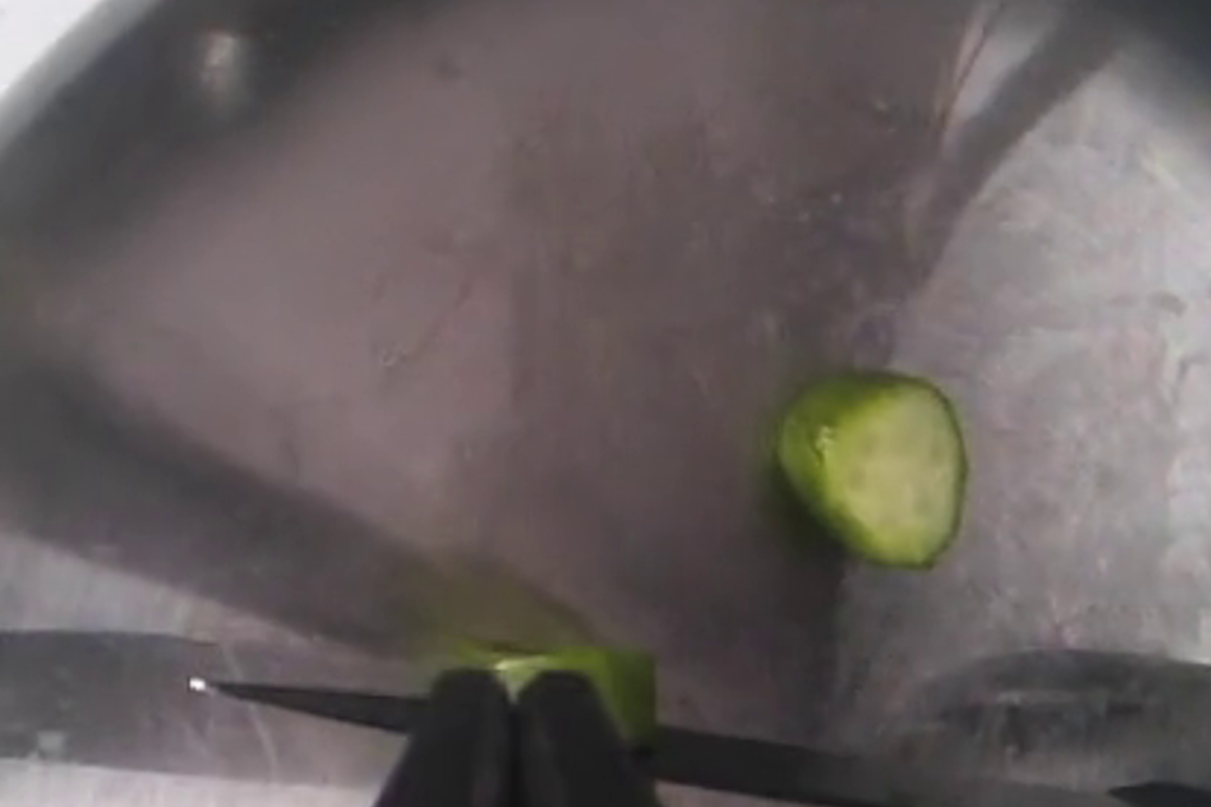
What gripper opening do I need for the vegetable seen at column 873, row 457, in mm? Just the number.

22

